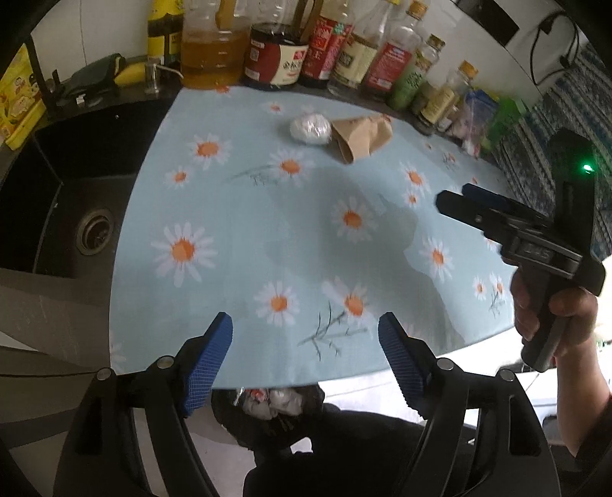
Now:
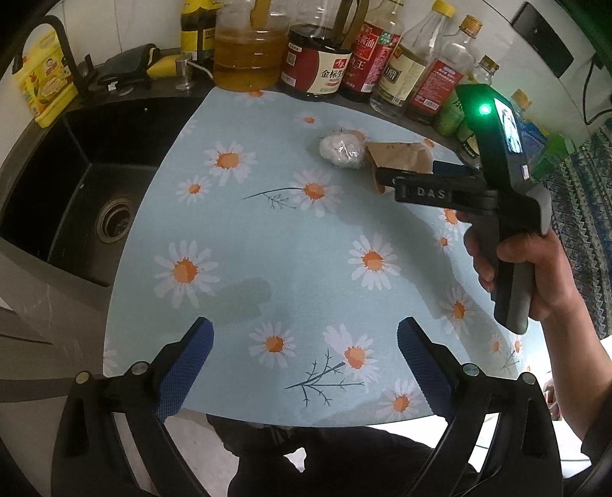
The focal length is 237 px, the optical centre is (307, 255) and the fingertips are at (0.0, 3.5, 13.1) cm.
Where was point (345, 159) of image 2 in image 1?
[314, 136]
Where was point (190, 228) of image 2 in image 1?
[182, 212]
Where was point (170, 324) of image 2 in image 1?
[175, 302]
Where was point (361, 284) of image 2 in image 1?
[346, 240]
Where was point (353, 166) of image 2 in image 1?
[322, 141]
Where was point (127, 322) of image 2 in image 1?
[131, 309]
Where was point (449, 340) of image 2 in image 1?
[435, 285]
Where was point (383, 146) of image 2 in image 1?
[346, 122]
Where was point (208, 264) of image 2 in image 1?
[204, 241]
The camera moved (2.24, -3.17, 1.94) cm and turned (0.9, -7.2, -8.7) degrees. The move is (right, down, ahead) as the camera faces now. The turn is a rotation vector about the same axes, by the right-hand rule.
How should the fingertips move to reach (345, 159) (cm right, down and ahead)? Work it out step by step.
Match in image 1: (314, 136)
Lens distortion: small
Corrected for the turn = (314, 136) rotated by (-0.9, 7.2, 8.7) degrees = (362, 143)
Shift in x = 362 - 345 = 17 px
Pixels from centre = 362 - 307 = 55 px
Depth = (focal length · move right - pixels from centre · move ahead) / shift = (237 · 2.24 - 55 · 1.94) / 17 = (530.88 - 106.7) / 17 = 424.18 / 17 = 25.0 cm
Right of the camera ≈ 4.3 cm
Down from the camera ≈ -10.9 cm
Offset = (right, down, depth) - fingertips = (4.3, -10.9, 25.0) - (0.0, 3.5, 13.1) = (4.3, -14.4, 11.9) cm
Would closing now pinch that exact spot? no
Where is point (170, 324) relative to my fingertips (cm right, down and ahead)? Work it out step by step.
Match in image 1: (175, 302)
Lens distortion: too large to triangulate
Depth by eye ≈ 17.6 cm
Right of the camera ≈ -12.0 cm
Down from the camera ≈ 6.1 cm
Offset = (right, down, depth) - fingertips = (-12.0, 6.1, 17.6) - (0.0, 3.5, 13.1) = (-12.0, 2.6, 4.5) cm
Would closing now pinch that exact spot? no
